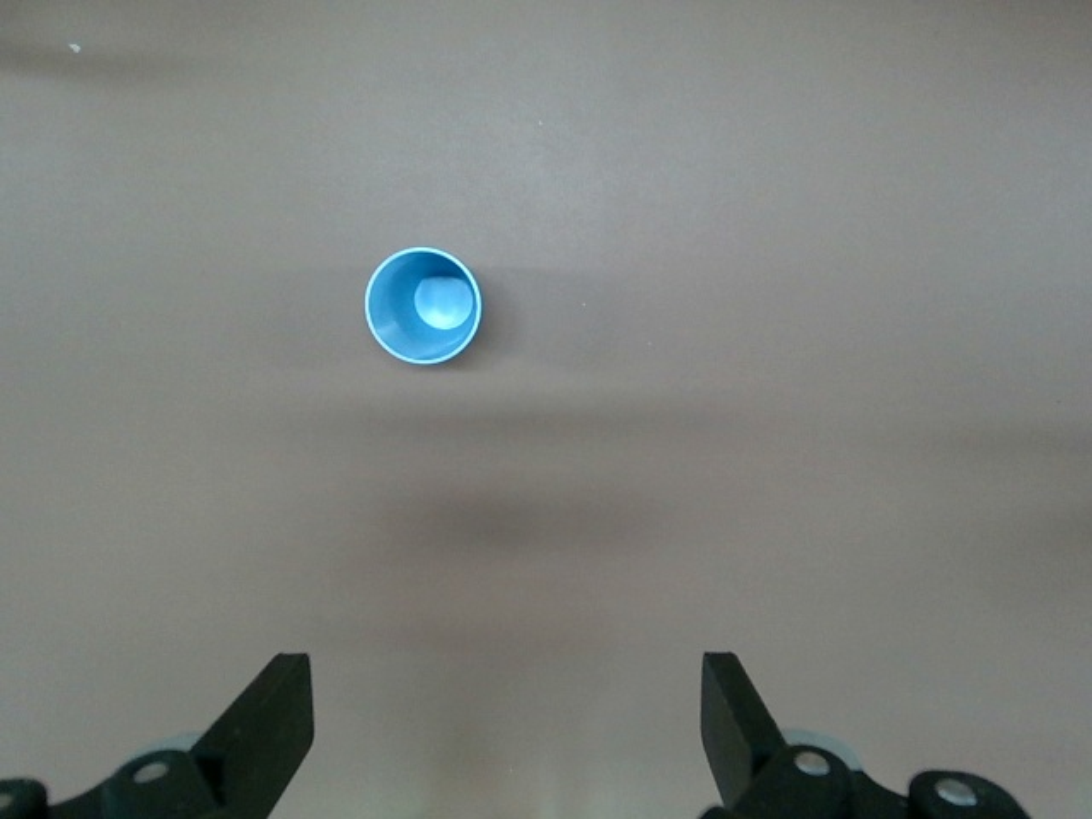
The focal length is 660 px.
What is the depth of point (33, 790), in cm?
9.9
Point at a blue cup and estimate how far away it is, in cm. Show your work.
Location: (422, 299)
Edge pixels: (382, 346), (463, 265)
Apparent size = √((463 − 382)² + (346 − 265)²) = 115 px
True size ≈ 8.6 cm
Distance = focal length × true size / apparent size = 660 × 8.6 / 115 = 49.4 cm
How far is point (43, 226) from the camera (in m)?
0.517
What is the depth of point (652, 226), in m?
0.525
